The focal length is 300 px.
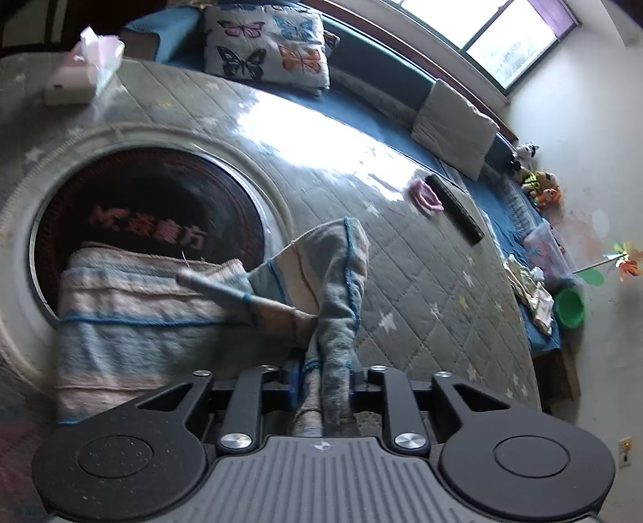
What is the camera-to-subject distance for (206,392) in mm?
80

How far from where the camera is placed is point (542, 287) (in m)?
1.330

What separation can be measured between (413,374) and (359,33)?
1.874m

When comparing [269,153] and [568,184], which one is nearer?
[269,153]

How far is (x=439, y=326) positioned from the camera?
34.6 cm

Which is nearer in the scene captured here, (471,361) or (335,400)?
(335,400)

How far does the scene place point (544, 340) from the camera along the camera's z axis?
1220 millimetres

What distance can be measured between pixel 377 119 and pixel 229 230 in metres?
1.563

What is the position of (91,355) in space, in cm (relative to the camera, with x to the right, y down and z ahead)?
(-14.0, 4.4, 13.6)

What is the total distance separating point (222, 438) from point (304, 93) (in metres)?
1.510

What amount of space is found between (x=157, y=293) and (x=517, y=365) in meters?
0.504

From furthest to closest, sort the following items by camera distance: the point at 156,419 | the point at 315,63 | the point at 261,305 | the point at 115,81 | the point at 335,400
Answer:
the point at 315,63
the point at 115,81
the point at 261,305
the point at 335,400
the point at 156,419

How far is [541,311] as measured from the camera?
4.113 ft

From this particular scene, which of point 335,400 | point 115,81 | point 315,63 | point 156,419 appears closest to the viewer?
point 156,419

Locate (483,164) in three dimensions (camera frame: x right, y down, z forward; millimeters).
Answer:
(1173, -867, 1849)

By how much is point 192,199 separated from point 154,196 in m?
0.039

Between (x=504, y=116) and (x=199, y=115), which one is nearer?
(x=199, y=115)

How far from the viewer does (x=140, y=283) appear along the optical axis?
17.3 cm

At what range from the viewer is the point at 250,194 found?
1.002ft

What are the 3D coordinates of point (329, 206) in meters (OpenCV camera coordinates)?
(0.007, -0.092, 0.355)

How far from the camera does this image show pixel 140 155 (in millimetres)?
258

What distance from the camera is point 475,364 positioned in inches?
13.72

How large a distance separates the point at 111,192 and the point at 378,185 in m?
0.365
